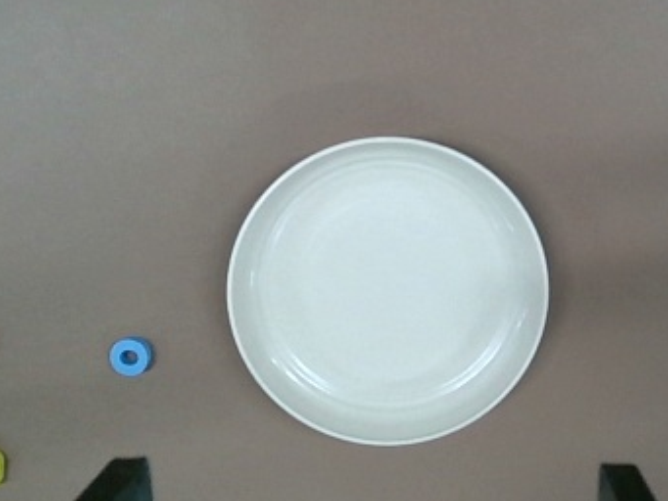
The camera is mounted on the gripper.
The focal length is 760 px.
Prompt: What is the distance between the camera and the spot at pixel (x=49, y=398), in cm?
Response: 53.6 cm

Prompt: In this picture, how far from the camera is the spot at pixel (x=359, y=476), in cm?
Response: 52.8 cm

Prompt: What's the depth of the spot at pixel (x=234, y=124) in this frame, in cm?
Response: 48.0 cm

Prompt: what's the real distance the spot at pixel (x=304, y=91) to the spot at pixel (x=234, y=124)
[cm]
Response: 4.9 cm

